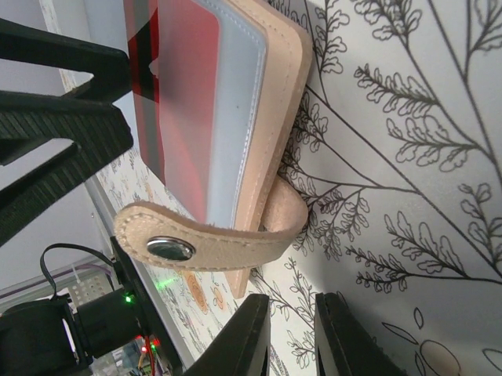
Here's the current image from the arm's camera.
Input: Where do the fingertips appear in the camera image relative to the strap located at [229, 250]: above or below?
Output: below
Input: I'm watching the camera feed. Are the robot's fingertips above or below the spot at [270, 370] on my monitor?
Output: above
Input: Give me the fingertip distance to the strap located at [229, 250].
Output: approximately 36mm
